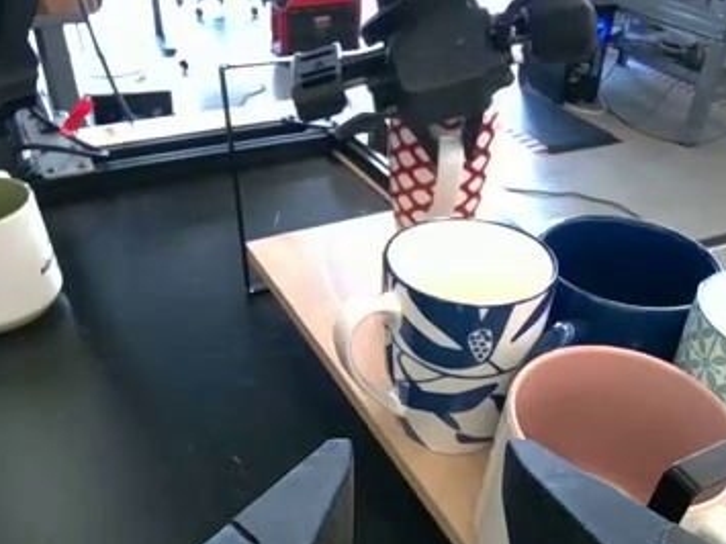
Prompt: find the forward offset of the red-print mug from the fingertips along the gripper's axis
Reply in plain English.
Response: Measured along the approach axis, the fingertips are short of the red-print mug by 14.2 in.

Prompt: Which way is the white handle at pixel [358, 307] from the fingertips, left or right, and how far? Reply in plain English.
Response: The horizontal offset in the image from the tool tip to the white handle at pixel [358, 307] is 0.8 in left.

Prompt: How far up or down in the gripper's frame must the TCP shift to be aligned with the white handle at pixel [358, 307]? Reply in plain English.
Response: For the arm to point straight at the white handle at pixel [358, 307], its up/down shift in the gripper's frame is 1.0 in down.

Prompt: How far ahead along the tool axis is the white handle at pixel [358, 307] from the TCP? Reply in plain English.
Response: Measured along the approach axis, the fingertips are short of the white handle at pixel [358, 307] by 7.8 in.

